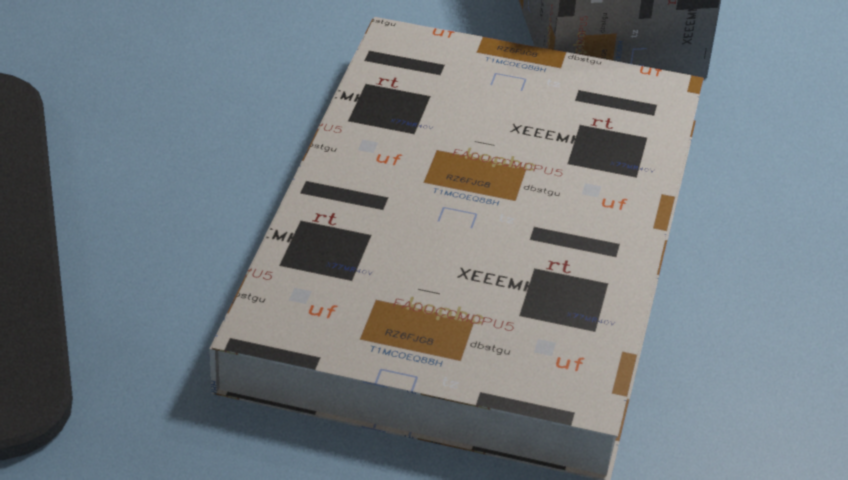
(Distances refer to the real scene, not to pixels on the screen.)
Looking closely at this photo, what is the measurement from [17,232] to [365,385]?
0.532ft

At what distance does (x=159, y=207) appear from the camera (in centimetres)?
74.5

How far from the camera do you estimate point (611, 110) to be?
0.767 metres

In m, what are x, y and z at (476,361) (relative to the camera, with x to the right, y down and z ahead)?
(0.019, 0.043, 0.653)

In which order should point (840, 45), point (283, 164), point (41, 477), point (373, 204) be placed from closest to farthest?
point (41, 477) → point (373, 204) → point (283, 164) → point (840, 45)

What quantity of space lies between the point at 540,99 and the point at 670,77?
60 millimetres

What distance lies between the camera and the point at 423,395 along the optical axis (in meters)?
0.641

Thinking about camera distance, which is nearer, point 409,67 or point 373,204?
point 373,204

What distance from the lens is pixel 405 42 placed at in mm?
797

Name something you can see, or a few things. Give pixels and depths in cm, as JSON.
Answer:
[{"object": "book", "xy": [468, 249], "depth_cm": 69.8}]

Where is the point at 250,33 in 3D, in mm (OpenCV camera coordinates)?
(-79, -94, 838)

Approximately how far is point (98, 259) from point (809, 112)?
1.045 ft

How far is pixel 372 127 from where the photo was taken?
29.58 inches

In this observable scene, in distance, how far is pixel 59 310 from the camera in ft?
2.244

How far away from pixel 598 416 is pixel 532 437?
25 mm

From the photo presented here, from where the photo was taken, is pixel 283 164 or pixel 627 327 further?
pixel 283 164

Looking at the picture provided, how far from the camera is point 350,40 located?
0.838 meters

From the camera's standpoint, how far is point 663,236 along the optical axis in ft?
2.325
